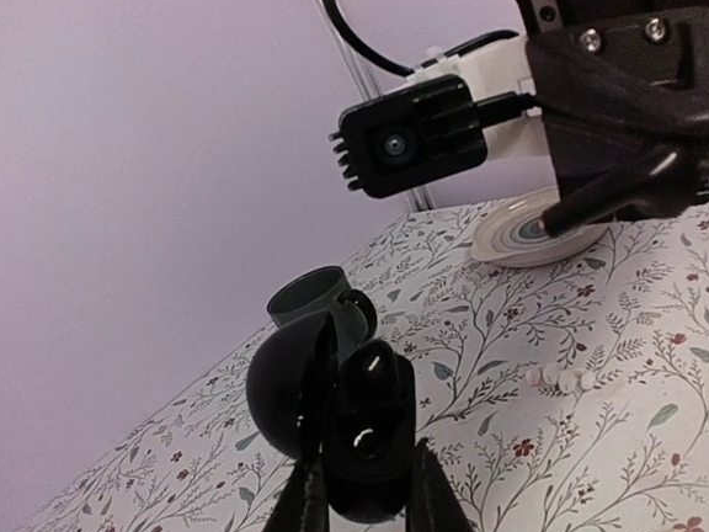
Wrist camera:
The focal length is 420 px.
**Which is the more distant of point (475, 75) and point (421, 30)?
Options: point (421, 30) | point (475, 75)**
point (421, 30)

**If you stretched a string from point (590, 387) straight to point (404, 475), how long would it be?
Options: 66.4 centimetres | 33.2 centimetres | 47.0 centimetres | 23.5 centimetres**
23.5 centimetres

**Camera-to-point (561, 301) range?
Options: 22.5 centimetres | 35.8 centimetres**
35.8 centimetres

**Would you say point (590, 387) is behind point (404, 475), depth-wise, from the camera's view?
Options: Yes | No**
Yes

